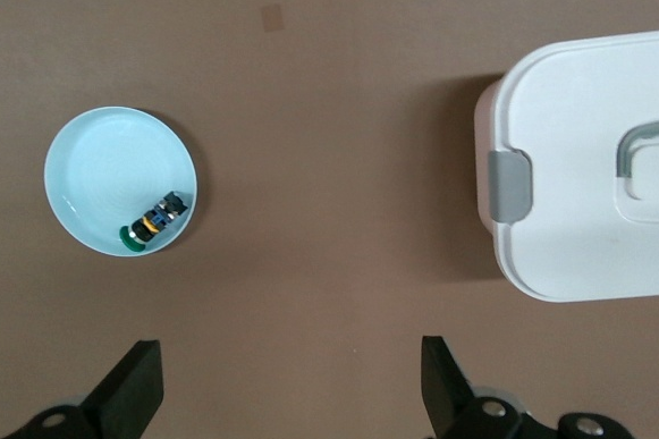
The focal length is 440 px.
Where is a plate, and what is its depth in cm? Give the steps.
Location: (116, 160)
Edges: (65, 126), (176, 237)
Span in the image = sqrt((176 - 65)**2 + (237 - 126)**2) = 157 px
True span ~ 18.6 cm
Distance = focal length * true span / span in the image = 440 * 18.6 / 157 = 52.1 cm
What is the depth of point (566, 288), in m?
0.401
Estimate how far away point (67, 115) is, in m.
0.533
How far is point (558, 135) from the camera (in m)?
0.379
